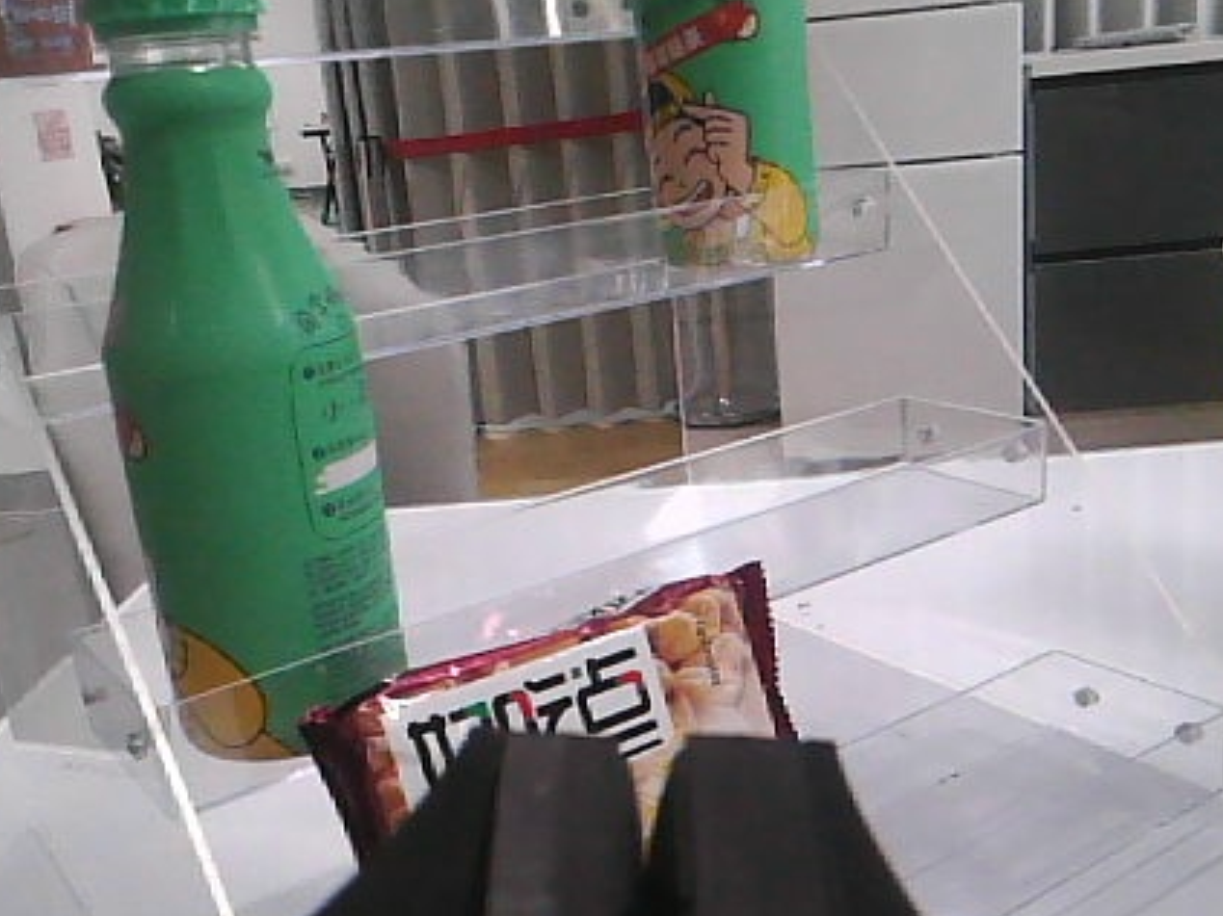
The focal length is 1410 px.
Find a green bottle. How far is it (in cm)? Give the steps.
Pixel: (238, 374)
Endpoints: (108, 379), (358, 329)
Apparent size = √((358 − 108)² + (379 − 329)²) = 255 px
Actual size ≈ 6.4 cm
Distance from the camera = focal length × actual size / apparent size = 1410 × 6.4 / 255 = 35.4 cm
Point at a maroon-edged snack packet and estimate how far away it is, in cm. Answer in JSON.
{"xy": [562, 712], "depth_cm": 37.7}
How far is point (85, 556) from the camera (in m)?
0.370
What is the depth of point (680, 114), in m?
0.535
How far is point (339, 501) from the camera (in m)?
0.377
